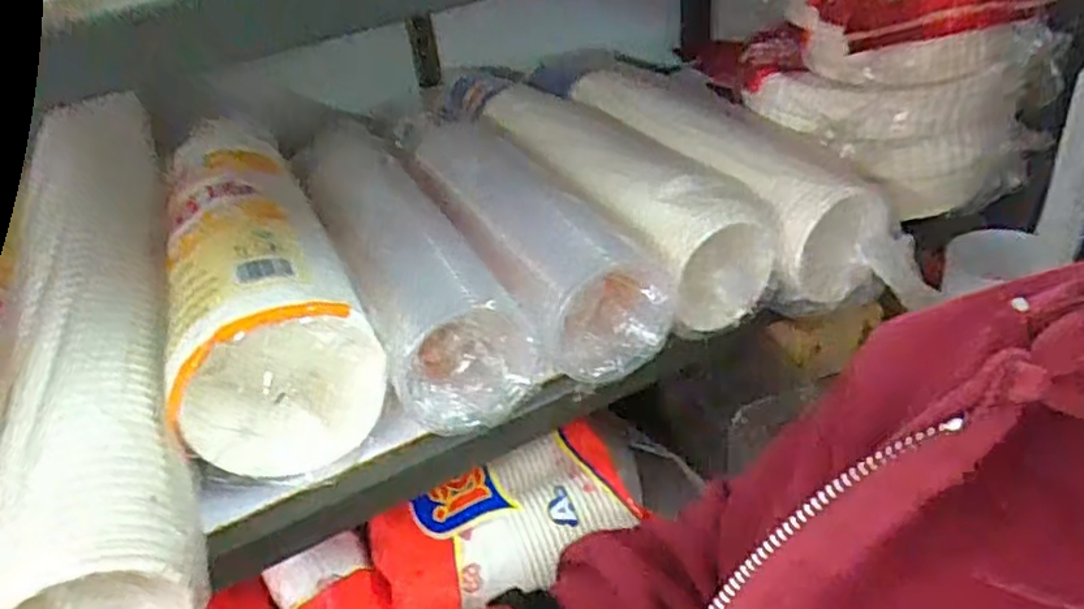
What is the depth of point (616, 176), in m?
0.618
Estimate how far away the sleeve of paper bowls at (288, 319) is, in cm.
58.9
